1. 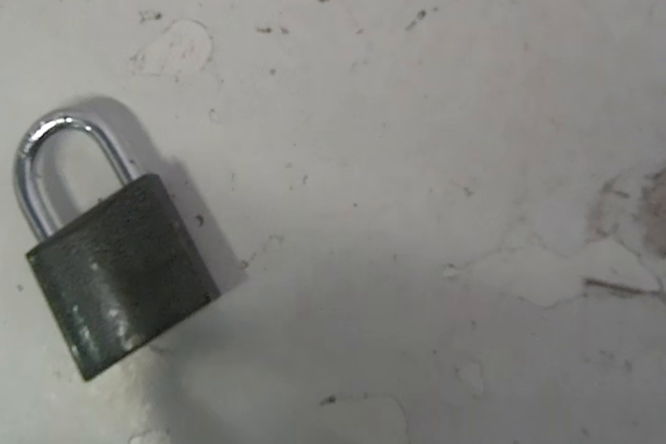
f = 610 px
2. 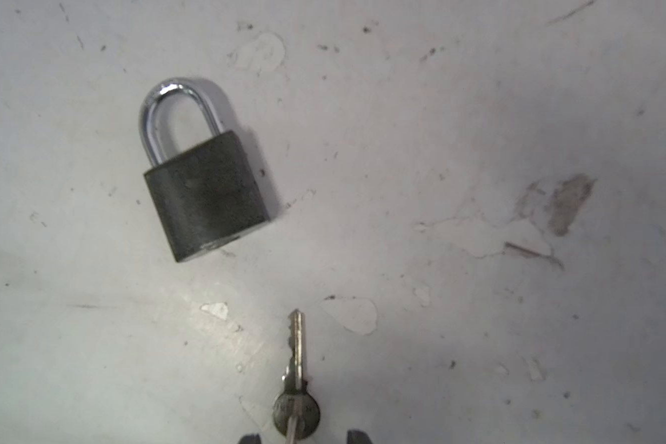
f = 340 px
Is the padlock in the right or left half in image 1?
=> Left.
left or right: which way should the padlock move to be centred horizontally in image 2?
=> Right.
